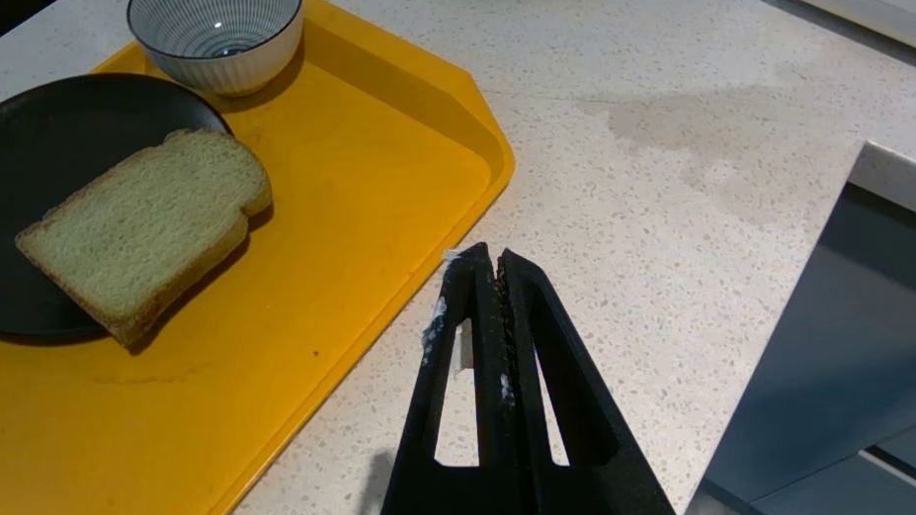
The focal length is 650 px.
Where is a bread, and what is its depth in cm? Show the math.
Location: (128, 242)
Edges: (70, 295), (233, 138)
Size in pixels = √((233 − 70)² + (295 − 138)²) = 226 px
Physical size ≈ 13.3 cm
Distance = focal length × physical size / size in pixels = 650 × 13.3 / 226 = 38.3 cm
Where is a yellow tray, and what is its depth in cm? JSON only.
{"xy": [19, 502], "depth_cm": 33.0}
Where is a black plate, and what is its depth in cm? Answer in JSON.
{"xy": [58, 133], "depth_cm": 43.6}
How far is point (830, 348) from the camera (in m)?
0.667
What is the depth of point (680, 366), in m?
0.372
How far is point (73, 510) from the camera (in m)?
0.328
